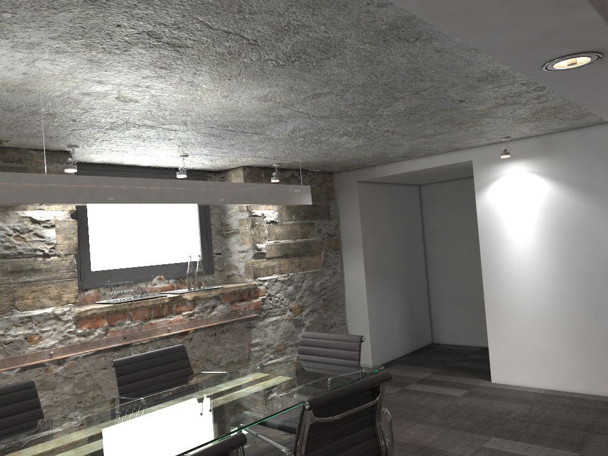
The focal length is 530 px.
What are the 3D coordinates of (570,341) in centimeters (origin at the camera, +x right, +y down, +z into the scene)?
(219, 93, 433)

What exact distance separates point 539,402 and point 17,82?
4.12 m

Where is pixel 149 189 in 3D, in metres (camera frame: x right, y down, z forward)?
(-0.67, -0.17, 2.31)

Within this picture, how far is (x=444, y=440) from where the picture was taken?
354 cm

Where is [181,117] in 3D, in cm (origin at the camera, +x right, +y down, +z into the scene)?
(-68, -61, 292)

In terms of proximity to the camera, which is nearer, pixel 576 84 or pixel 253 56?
pixel 253 56

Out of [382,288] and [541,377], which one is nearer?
[541,377]

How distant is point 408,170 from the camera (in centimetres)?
526

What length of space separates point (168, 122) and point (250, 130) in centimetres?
57

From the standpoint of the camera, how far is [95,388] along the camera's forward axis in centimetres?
361

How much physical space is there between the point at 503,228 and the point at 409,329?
2065 millimetres

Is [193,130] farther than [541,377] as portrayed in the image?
No

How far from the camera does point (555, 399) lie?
420 cm

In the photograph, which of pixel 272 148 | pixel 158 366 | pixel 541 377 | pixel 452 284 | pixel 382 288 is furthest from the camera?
pixel 452 284

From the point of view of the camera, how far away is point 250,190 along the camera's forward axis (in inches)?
109

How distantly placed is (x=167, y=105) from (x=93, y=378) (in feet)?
6.68

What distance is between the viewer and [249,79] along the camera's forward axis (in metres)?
2.35

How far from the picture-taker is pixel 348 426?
7.08 ft

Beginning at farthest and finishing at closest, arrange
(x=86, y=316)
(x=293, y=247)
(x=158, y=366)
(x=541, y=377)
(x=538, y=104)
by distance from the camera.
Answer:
(x=293, y=247) → (x=541, y=377) → (x=86, y=316) → (x=538, y=104) → (x=158, y=366)

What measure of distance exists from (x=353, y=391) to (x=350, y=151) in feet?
9.09

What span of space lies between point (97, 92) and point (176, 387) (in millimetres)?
1505

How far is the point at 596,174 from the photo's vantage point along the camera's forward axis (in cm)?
417

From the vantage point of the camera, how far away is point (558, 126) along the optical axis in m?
4.08
